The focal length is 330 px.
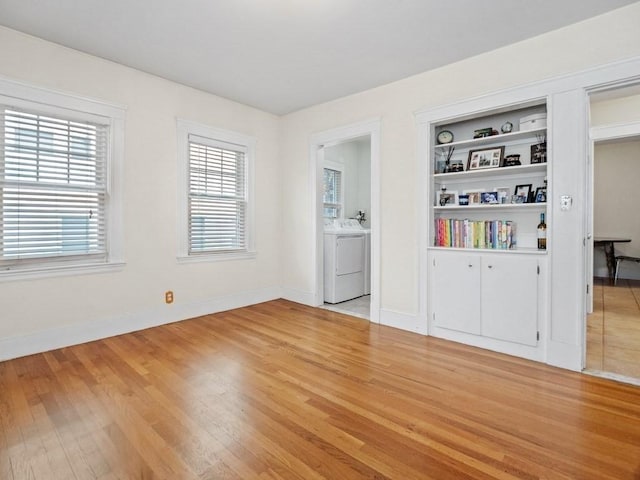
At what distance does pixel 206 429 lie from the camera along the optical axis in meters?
1.75

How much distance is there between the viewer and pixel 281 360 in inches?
104

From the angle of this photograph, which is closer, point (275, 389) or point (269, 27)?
point (275, 389)

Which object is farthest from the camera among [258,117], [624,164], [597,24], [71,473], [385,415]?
[624,164]

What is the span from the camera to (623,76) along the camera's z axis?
2307 mm

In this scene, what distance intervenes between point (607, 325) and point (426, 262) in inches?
84.7

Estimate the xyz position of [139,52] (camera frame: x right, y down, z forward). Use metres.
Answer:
(-1.64, -1.70, 2.97)

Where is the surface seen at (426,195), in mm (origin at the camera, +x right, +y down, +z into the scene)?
(1062, -444, 3273)

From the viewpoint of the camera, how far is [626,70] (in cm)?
229

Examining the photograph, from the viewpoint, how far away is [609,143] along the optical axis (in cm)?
643

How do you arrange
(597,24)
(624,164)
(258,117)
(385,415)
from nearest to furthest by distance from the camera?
(385,415)
(597,24)
(258,117)
(624,164)

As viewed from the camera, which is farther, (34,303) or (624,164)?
(624,164)

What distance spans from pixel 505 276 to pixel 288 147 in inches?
127

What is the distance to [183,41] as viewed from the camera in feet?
9.16

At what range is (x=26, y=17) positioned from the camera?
247 centimetres

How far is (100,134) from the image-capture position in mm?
3146

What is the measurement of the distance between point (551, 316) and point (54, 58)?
184 inches

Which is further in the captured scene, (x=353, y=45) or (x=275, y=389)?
(x=353, y=45)

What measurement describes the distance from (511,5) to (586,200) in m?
1.51

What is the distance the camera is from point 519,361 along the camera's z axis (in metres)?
2.66

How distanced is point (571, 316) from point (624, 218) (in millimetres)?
5806

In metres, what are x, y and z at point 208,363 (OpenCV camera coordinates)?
(-0.89, 0.98, 2.61)

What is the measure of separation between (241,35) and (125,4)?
82 cm
